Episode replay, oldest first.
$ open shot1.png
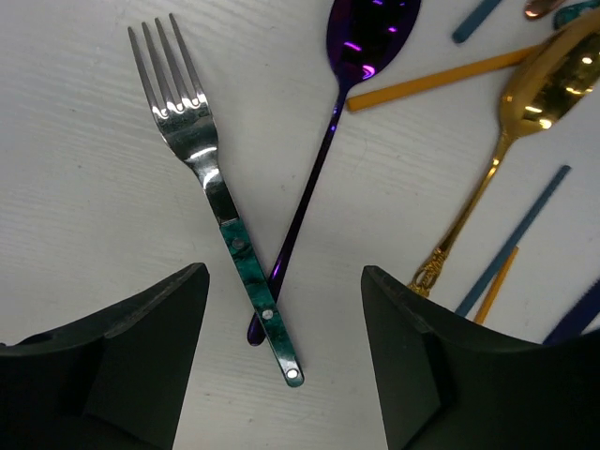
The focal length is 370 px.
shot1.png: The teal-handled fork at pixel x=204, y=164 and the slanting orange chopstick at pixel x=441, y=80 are 12.7 centimeters apart.
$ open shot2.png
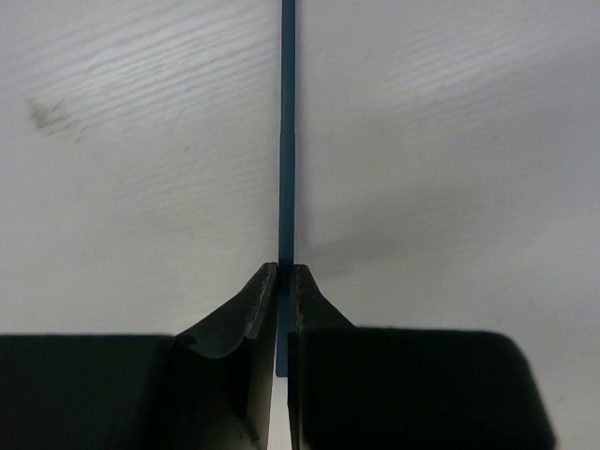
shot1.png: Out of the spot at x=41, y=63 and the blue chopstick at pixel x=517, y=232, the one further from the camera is the blue chopstick at pixel x=517, y=232.
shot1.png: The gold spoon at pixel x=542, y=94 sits 18.0 centimeters from the camera.
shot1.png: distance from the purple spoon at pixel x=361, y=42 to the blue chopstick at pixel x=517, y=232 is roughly 15.2 centimeters
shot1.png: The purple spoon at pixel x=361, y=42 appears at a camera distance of 16.1 centimeters.
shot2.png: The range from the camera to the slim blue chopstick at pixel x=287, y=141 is 14.4 centimeters.
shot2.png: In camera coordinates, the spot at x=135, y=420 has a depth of 3.7 centimeters.
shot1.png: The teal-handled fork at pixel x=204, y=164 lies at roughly 17.0 centimeters from the camera.
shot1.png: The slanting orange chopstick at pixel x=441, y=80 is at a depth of 18.7 centimeters.
